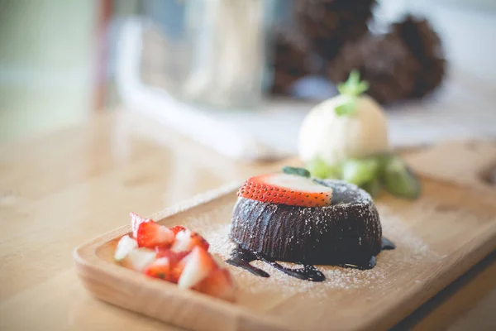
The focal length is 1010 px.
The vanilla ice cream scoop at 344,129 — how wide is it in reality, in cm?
5.1
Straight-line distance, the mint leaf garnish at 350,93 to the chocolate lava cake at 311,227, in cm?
14.2
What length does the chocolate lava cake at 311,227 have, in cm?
6.8
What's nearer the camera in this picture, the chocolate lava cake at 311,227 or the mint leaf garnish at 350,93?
chocolate lava cake
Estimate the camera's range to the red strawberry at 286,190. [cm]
45.5
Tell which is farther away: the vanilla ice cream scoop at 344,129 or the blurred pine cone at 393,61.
blurred pine cone
